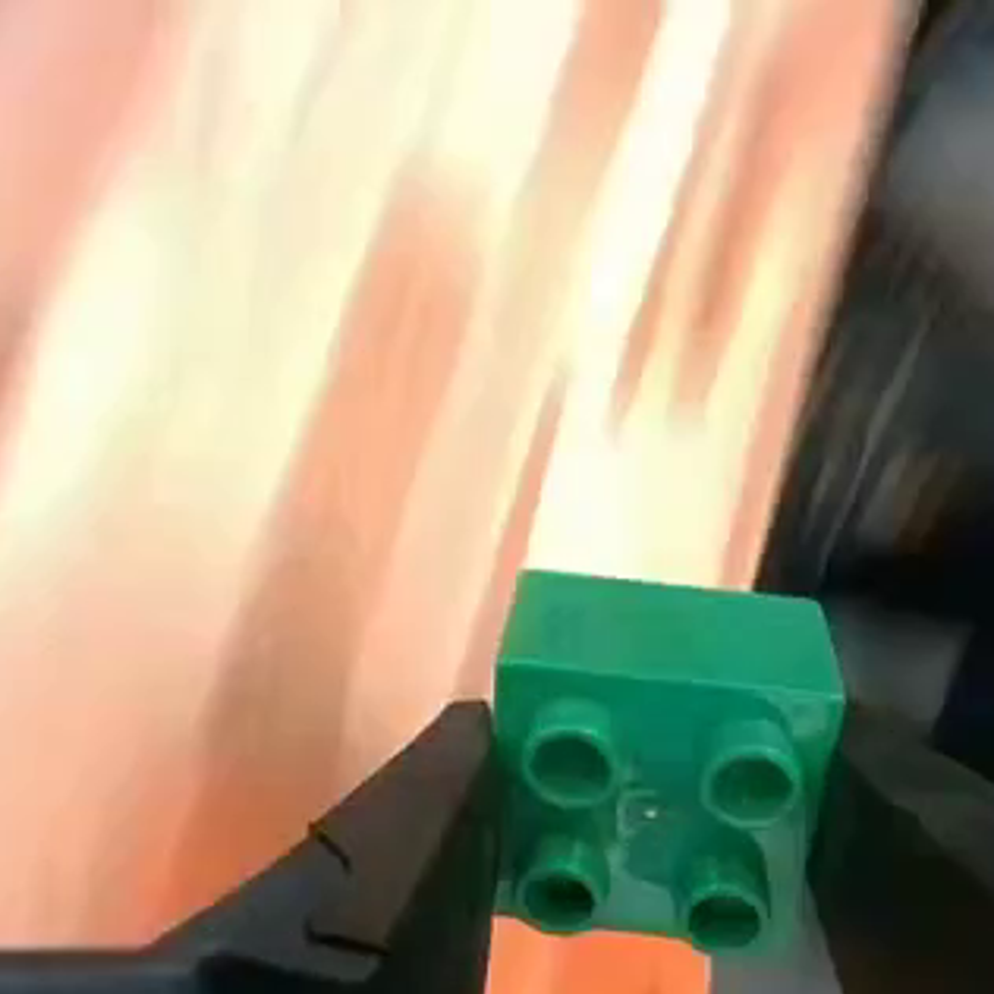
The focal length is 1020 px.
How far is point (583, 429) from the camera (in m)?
0.438
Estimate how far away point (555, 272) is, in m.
0.429
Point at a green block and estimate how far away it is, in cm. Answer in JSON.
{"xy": [662, 681], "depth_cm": 9.4}
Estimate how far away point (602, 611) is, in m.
0.103
